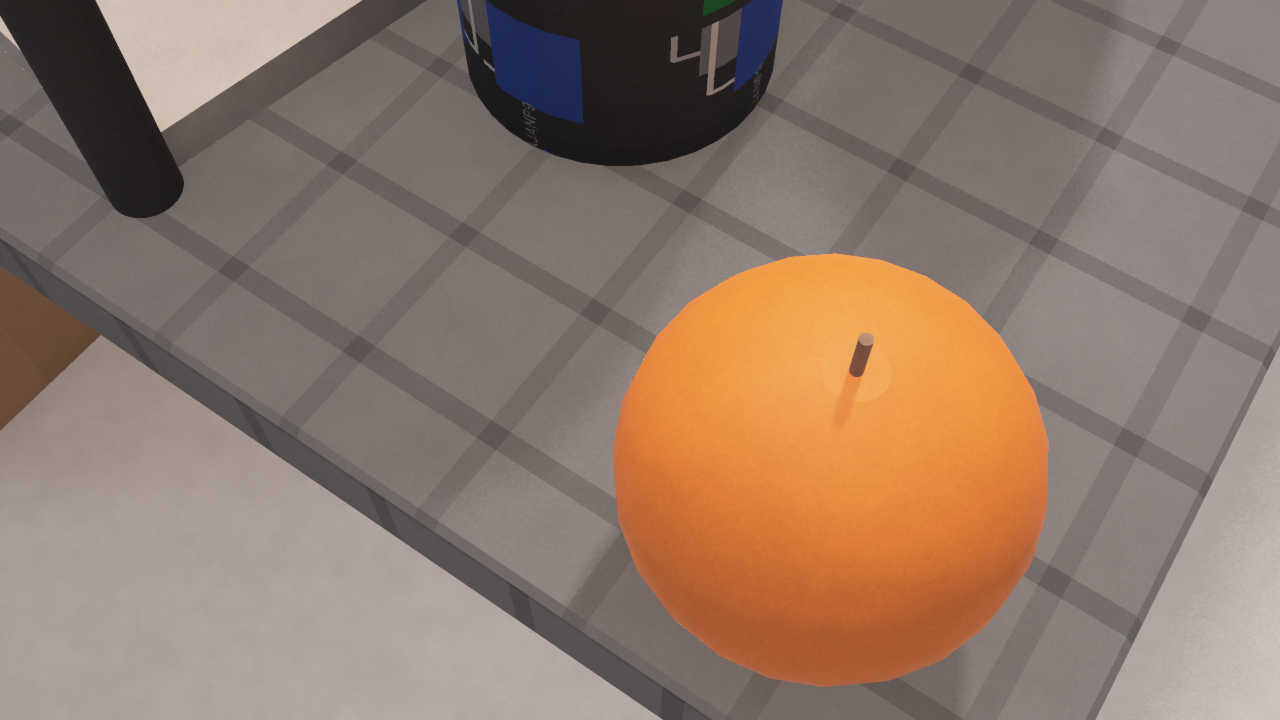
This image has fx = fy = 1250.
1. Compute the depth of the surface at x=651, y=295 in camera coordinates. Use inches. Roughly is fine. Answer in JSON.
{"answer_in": 12}
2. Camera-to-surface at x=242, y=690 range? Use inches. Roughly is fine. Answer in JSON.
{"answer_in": 46}
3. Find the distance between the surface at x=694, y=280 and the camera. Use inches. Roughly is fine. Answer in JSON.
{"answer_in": 12}
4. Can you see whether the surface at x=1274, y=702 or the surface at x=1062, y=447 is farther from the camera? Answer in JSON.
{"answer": "surface at x=1274, y=702"}
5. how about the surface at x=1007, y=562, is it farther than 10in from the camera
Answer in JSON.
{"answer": false}
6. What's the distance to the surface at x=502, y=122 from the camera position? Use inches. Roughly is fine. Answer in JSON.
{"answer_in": 13}
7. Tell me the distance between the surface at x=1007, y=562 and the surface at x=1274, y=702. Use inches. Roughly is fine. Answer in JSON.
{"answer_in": 45}
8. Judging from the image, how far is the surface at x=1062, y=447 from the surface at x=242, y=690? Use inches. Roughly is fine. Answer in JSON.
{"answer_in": 41}
